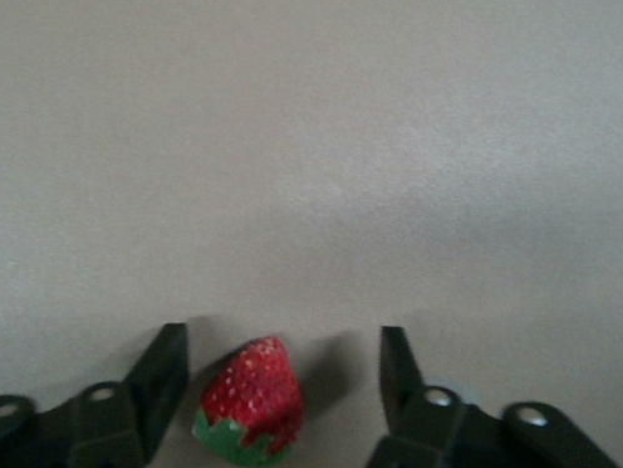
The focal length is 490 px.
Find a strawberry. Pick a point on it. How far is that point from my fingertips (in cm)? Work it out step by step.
Where the fingertips would meet: pixel (283, 365), depth ≈ 16.4 cm
Strawberry: pixel (250, 408), depth ≈ 14.2 cm
Ahead = object depth - fingertip depth = 14.2 - 16.4 = -2.2 cm
Right of the fingertips ≈ -0.8 cm
Down from the fingertips ≈ 0.4 cm
Straight-line distance = sqrt(ahead^2 + right^2 + down^2) = sqrt((-2.2)^2 + (-0.8)^2 + 0.4^2) = 2.4 cm
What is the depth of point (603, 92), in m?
0.20
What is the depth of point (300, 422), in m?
0.15
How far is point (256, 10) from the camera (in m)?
0.18
